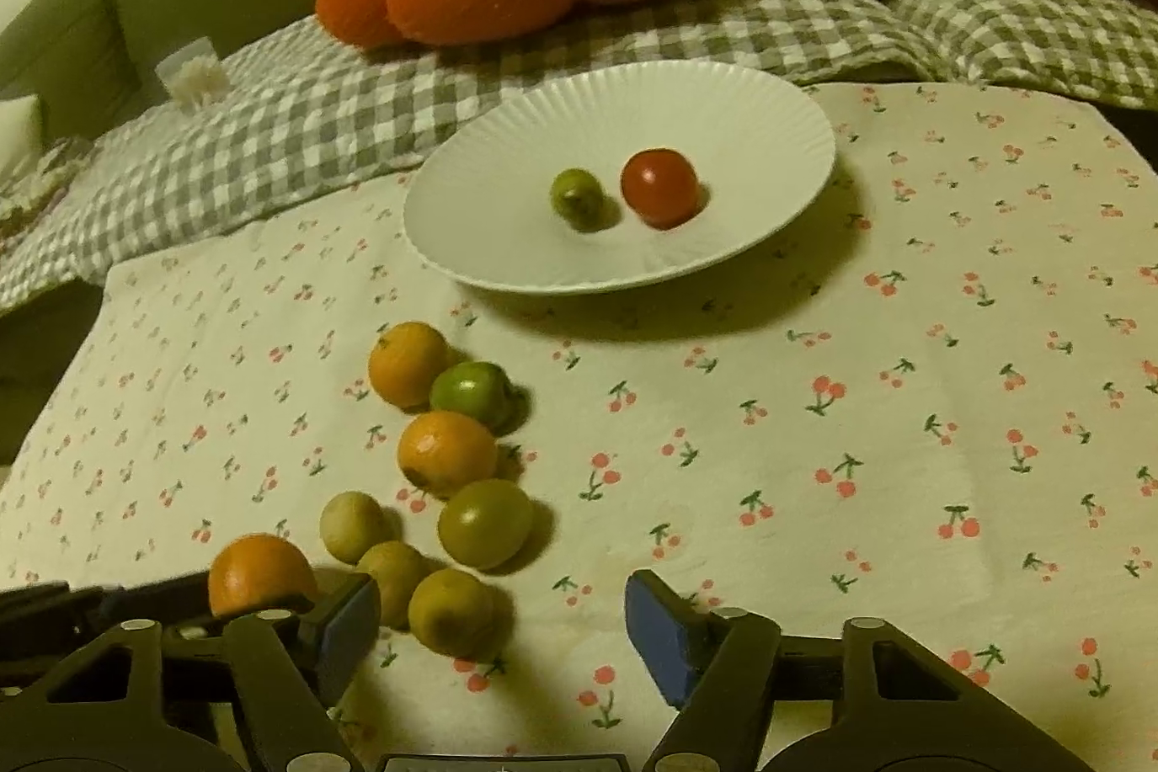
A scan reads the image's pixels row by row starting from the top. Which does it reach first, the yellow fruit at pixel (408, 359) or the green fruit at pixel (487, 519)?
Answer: The yellow fruit.
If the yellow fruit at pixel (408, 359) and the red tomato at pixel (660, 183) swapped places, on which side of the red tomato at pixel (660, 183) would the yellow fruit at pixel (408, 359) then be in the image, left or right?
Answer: Right.
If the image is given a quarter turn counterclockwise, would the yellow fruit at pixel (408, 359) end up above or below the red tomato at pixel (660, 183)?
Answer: Below.
